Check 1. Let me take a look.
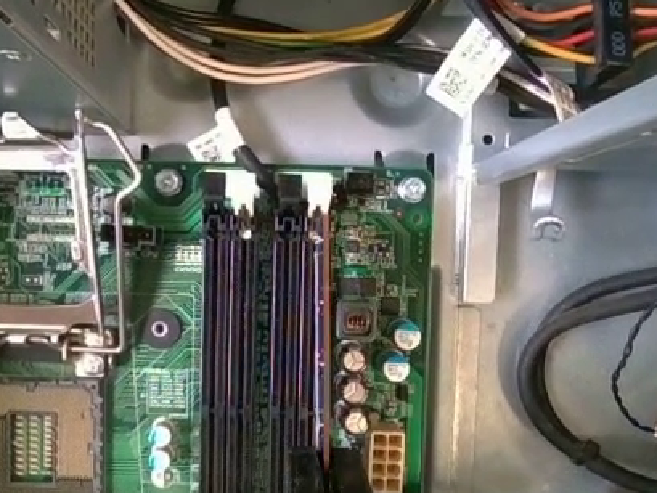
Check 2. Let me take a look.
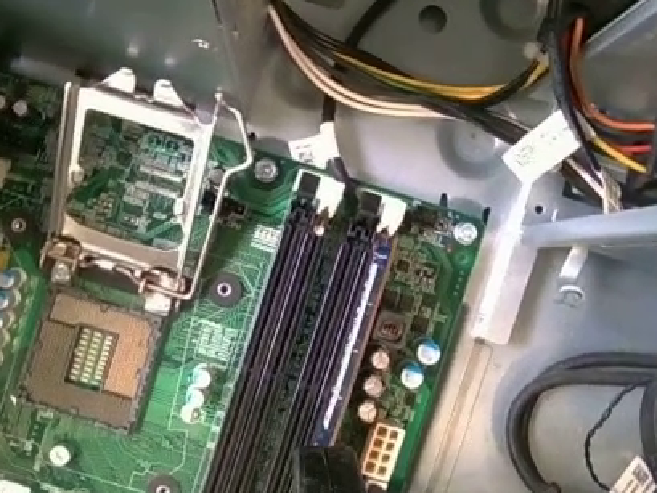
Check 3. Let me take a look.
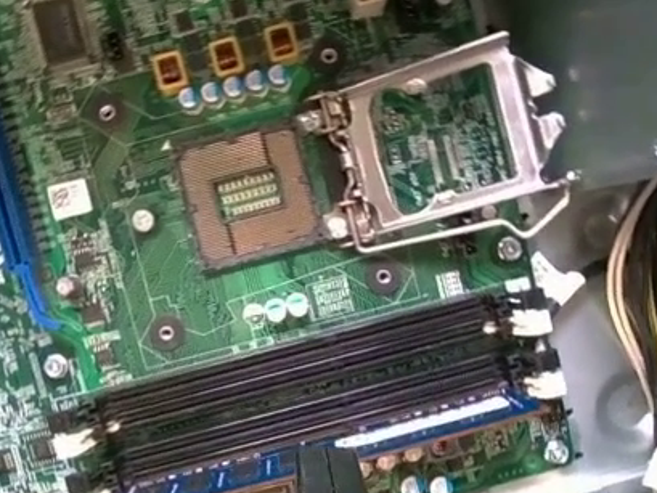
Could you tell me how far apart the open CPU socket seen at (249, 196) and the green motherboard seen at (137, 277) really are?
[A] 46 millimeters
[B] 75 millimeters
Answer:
[A]
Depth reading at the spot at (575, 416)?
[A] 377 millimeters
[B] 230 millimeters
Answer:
[B]
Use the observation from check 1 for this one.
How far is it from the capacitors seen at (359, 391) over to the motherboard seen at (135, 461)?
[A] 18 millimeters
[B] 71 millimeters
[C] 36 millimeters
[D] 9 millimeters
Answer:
[B]
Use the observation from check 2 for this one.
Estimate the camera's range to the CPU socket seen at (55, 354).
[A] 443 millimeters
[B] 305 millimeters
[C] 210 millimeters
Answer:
[C]
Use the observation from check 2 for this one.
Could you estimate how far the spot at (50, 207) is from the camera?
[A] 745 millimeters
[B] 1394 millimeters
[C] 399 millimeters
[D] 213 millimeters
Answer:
[D]
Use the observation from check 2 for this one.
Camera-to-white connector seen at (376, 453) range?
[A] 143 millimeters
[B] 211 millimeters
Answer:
[B]
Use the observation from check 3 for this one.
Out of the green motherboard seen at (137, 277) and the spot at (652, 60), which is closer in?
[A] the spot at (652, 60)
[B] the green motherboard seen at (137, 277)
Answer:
[A]
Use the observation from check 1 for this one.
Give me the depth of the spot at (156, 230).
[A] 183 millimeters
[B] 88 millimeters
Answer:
[A]
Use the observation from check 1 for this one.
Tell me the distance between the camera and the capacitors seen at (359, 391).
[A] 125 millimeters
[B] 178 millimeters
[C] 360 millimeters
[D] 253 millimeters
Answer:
[B]
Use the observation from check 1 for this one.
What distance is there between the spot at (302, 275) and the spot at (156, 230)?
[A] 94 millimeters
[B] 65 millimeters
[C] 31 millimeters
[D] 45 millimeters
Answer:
[D]
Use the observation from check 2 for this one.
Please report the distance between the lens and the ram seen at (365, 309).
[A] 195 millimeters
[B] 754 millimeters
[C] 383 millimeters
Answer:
[A]
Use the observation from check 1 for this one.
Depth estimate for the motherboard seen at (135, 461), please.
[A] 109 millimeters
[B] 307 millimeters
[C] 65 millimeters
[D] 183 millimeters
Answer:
[D]
